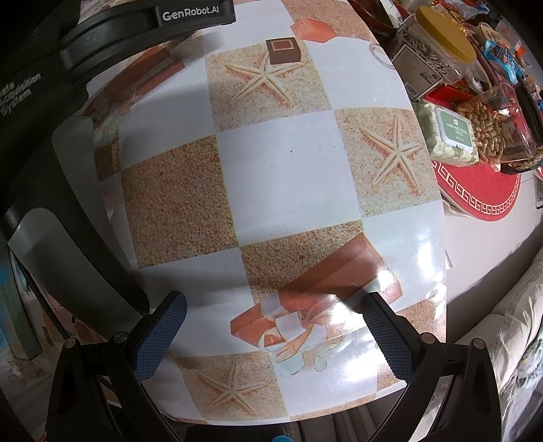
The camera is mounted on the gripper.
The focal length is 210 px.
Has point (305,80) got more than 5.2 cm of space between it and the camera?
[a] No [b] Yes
b

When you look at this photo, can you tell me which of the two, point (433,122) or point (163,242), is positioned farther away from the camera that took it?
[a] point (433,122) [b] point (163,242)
a

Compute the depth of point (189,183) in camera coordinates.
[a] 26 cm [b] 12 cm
b

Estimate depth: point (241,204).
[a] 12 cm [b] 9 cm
a

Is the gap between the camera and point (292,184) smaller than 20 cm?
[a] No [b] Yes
b

